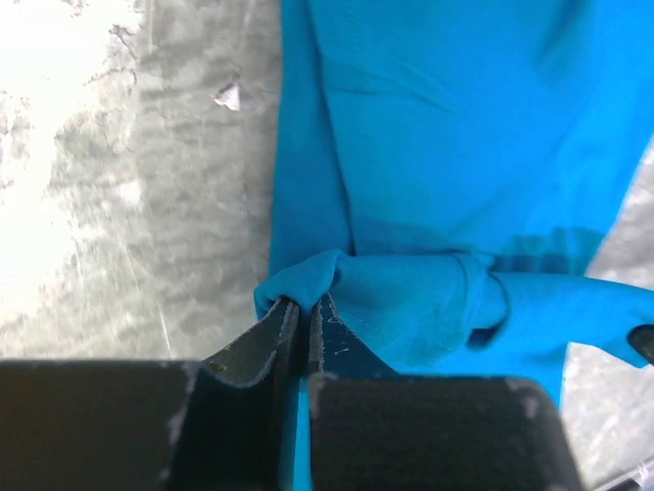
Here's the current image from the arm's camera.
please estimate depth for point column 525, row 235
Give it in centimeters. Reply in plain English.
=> About 21.0 centimeters.
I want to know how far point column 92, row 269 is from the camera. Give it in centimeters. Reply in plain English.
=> I'd estimate 14.1 centimeters.
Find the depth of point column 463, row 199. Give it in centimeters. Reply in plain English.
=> Approximately 18.4 centimeters.
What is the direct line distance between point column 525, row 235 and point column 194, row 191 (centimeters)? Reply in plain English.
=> ~16.7 centimeters
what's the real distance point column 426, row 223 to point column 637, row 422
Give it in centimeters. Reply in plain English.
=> They're about 40.8 centimeters apart.
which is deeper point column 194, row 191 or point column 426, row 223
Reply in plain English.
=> My answer is point column 426, row 223.
